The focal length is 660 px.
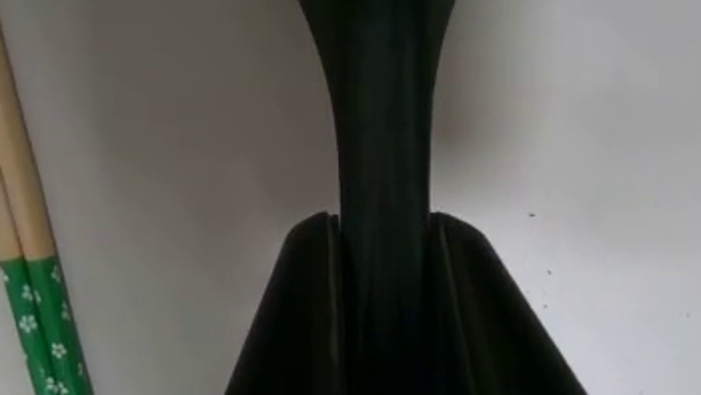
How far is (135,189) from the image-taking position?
0.551 ft

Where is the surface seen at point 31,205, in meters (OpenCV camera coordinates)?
(-0.082, 0.002, 0.166)

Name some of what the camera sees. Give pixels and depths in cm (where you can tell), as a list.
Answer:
- black utensil (387,31)
- white drawer floor (681,131): 16.9 cm

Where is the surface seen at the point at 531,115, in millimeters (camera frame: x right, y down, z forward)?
(45, -20, 167)

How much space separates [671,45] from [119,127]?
0.14 m

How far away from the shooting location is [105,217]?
0.17 metres

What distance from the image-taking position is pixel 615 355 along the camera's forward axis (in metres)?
0.18

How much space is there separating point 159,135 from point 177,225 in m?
0.02

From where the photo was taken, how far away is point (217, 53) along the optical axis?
0.528 feet

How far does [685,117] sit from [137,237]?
14.4 centimetres

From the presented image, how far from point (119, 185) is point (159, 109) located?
23 mm

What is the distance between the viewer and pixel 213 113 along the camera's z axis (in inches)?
6.47

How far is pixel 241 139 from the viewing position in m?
0.17

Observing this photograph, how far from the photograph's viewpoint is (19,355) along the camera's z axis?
0.17 m

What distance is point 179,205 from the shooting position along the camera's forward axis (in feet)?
0.56
